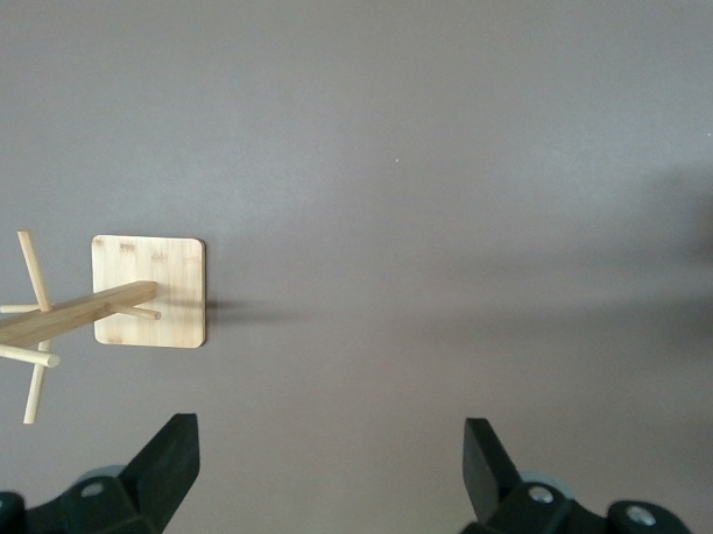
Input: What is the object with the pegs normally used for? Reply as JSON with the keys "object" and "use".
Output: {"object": "wooden peg stand", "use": "hanging items such as mugs on its pegs"}
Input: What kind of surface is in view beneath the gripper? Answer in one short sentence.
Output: It is a plain, smooth grey surface with some soft shadows on it.
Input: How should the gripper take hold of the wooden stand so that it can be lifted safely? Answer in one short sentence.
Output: Grip the thick central post firmly rather than one of the thin pegs, and keep it upright as you lift.
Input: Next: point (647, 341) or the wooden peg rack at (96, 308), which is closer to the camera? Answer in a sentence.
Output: I'd say the wooden peg rack at (96, 308).
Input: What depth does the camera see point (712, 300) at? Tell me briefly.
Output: Close to 64.5cm.
